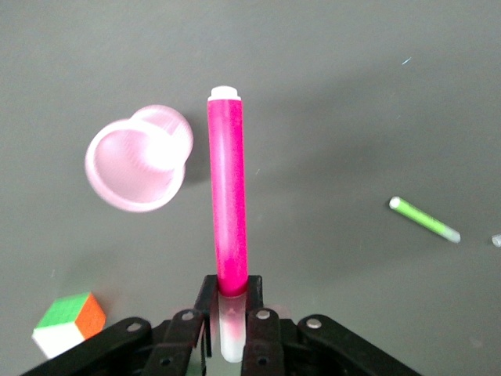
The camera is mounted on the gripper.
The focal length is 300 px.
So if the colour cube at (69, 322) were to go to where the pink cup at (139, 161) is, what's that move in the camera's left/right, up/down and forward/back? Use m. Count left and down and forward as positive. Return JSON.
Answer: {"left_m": -0.117, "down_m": -0.223, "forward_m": -0.043}
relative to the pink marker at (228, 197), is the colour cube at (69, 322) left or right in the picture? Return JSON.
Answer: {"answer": "left"}
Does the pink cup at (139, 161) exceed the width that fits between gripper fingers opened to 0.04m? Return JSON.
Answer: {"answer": true}
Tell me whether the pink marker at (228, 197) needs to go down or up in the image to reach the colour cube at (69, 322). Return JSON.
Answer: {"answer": "down"}
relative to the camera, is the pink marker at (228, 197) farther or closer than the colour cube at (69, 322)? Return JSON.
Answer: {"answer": "closer"}
